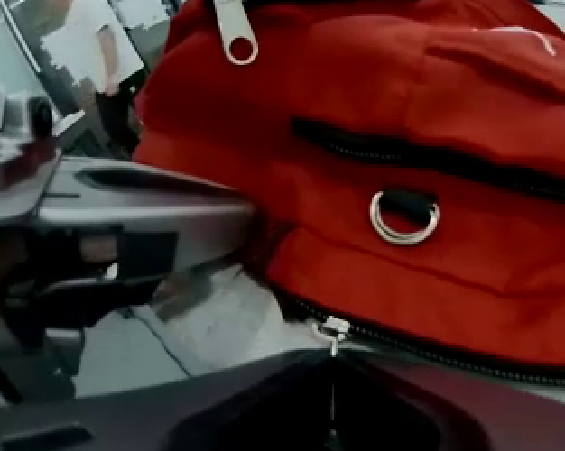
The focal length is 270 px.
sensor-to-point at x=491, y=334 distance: 3 inches
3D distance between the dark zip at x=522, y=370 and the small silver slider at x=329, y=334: 3 inches
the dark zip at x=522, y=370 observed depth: 3 inches
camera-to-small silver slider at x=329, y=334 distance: 5 inches
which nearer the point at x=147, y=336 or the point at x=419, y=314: the point at x=419, y=314
